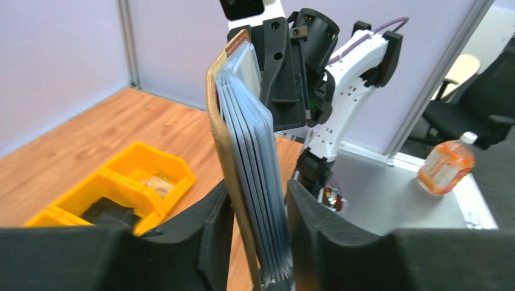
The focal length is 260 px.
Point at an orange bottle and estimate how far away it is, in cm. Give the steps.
Pixel: (449, 163)
Endpoints: (423, 187), (476, 136)
Span in pixels = √((476 − 423)² + (187 − 136)²) = 74 px
True span ≈ 20.4 cm
Distance = focal length × true span ÷ span in pixels = 260 × 20.4 ÷ 74 = 71.7 cm
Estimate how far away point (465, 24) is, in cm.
63.6
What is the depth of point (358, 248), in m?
0.044
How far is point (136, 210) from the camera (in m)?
0.593
